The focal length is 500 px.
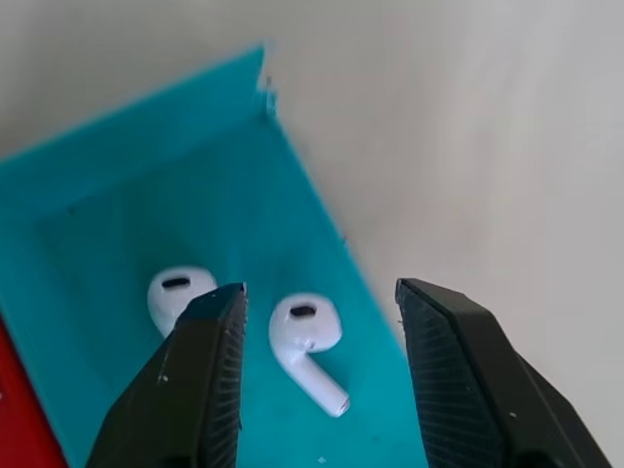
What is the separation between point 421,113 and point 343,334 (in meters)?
0.073

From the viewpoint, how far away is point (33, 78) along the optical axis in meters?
0.145

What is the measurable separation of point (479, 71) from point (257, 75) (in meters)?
0.073

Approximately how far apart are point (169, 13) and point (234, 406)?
125 millimetres

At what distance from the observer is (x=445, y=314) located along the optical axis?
0.253ft

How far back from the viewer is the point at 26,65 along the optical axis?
14.5 centimetres

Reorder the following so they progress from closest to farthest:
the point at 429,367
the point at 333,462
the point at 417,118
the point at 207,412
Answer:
1. the point at 207,412
2. the point at 429,367
3. the point at 333,462
4. the point at 417,118

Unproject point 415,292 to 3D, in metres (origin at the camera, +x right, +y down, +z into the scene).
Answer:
(0.019, 0.011, 0.091)

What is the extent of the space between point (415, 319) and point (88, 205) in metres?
0.100

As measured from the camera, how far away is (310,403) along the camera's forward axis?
0.442 ft

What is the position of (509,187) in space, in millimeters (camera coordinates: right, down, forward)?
(61, -15, 156)

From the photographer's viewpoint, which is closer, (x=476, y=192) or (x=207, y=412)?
(x=207, y=412)

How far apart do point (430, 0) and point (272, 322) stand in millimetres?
115

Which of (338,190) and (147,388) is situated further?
(338,190)

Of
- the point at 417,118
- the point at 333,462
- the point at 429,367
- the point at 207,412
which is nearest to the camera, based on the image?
the point at 207,412

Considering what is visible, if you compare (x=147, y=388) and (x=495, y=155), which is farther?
(x=495, y=155)

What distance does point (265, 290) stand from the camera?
5.50 inches

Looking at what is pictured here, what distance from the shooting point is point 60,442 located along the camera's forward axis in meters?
0.103

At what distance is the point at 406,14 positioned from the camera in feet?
0.530

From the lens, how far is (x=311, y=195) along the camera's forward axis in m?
0.144

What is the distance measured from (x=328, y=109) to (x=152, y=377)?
107 millimetres

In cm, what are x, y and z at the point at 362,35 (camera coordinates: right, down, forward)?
(1.6, -6.3, 15.8)

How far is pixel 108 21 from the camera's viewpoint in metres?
0.149
